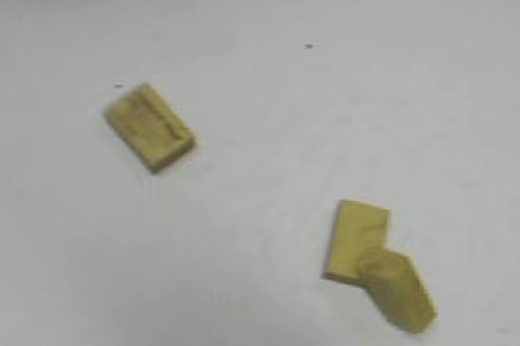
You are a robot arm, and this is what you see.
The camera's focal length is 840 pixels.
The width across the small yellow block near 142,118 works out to 2.2cm.
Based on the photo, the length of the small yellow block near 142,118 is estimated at 3.3cm.
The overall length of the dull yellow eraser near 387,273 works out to 3.6cm.
